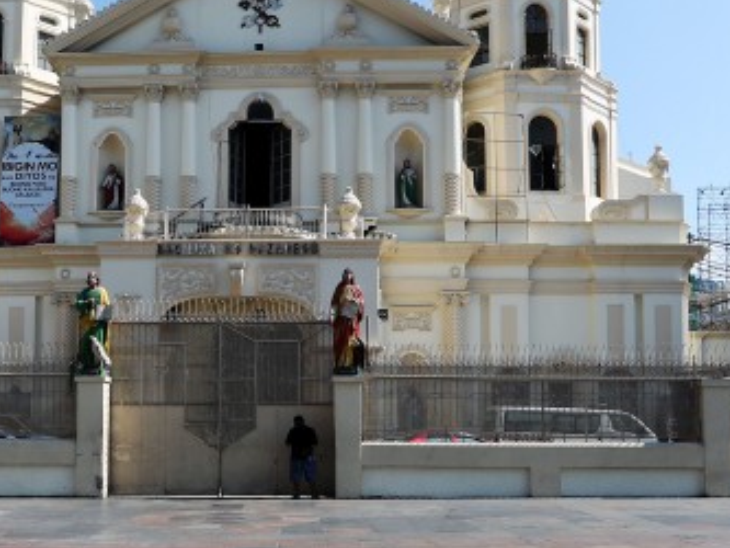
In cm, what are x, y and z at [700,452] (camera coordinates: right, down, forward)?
(609, 324, 2741)

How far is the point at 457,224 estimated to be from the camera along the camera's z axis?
153ft

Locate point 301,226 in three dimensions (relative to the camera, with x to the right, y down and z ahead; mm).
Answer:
(-1892, -1402, 44157)

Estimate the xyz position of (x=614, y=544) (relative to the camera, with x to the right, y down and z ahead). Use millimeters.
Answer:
(3058, 3315, 18466)

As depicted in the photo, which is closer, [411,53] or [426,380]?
[426,380]

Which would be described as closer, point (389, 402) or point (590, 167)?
point (389, 402)

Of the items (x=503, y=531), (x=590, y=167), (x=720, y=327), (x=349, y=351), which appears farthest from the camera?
(x=720, y=327)

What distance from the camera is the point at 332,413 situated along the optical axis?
2798 centimetres

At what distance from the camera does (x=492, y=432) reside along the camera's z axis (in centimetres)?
2752

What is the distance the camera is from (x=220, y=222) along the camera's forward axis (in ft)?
145

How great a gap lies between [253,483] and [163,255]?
1507cm

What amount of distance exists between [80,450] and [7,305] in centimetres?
2230

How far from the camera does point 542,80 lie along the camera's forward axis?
1959 inches

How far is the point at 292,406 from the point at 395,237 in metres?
18.7

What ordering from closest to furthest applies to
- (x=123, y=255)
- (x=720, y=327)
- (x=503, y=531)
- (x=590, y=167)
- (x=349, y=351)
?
(x=503, y=531), (x=349, y=351), (x=123, y=255), (x=590, y=167), (x=720, y=327)

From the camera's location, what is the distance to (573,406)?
1088 inches

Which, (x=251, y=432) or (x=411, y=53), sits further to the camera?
(x=411, y=53)

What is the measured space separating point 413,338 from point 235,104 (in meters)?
9.38

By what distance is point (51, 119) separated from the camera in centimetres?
4980

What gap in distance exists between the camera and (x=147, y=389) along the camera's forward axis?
27886mm

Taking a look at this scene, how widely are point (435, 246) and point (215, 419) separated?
1920 centimetres

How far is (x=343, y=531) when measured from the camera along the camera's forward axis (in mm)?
20493

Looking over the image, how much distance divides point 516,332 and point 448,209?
444cm
